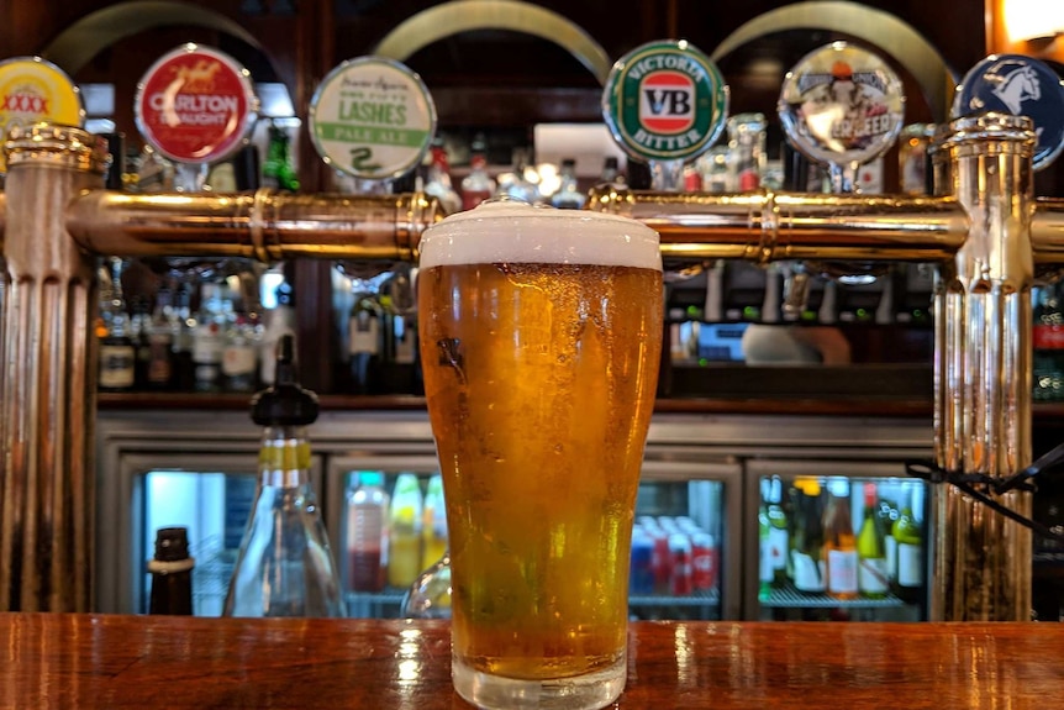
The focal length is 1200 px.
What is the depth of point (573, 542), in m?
0.540
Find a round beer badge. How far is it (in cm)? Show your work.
Location: (372, 119)
Edge pixels: (310, 104), (435, 132)
Size in the image = sqrt((435 - 310)^2 + (132 - 104)^2) = 128 px
Real size ≈ 10.1 cm
Depth = focal length * real size / size in the image = 1200 * 10.1 / 128 = 94.7 cm
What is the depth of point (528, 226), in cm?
52.9
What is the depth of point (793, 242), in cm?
72.6
